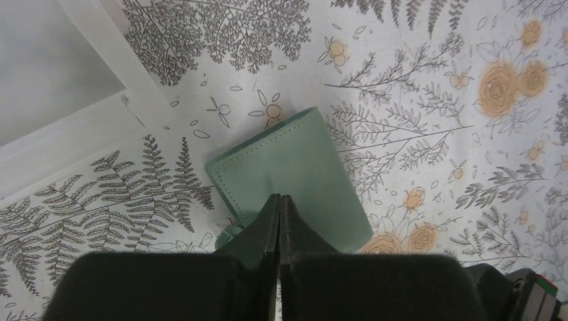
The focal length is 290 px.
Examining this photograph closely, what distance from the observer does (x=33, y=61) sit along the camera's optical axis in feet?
0.480

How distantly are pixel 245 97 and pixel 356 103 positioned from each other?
7.9 centimetres

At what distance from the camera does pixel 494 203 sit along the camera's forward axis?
0.858ft

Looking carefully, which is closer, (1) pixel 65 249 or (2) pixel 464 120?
(1) pixel 65 249

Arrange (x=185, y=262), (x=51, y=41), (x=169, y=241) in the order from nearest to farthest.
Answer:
1. (x=185, y=262)
2. (x=51, y=41)
3. (x=169, y=241)

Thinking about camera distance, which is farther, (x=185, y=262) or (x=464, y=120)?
(x=464, y=120)

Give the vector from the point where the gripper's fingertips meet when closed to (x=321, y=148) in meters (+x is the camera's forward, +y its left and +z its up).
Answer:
(0.025, -0.024, 0.028)

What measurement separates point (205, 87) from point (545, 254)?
36.8cm

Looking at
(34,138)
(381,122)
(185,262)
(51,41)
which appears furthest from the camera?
(381,122)

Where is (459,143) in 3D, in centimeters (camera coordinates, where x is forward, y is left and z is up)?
(23.8, -14.5, 1.7)

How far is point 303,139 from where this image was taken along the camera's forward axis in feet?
0.555

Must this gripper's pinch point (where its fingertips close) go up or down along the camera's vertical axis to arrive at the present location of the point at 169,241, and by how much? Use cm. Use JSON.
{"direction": "down", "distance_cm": 3.1}

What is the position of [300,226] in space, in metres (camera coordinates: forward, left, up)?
(0.099, -0.005, -0.021)

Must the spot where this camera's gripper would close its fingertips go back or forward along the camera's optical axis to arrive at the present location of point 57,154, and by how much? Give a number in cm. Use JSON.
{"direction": "back", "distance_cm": 2.5}

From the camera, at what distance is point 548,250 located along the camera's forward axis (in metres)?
0.295

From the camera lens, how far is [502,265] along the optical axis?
0.278 metres

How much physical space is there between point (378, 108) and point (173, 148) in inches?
5.67

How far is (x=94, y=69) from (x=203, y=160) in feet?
0.251

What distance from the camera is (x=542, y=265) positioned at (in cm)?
29.6

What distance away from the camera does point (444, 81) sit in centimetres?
22.3

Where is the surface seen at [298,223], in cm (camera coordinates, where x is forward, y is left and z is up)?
(10.3, -0.5, -2.1)

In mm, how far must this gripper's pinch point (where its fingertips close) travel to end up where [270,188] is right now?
16

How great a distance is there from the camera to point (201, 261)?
3.3 centimetres

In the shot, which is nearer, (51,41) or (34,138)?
(34,138)

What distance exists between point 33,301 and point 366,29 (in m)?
0.267

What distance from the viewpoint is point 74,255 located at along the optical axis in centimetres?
16.7

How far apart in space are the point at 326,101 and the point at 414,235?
138 mm
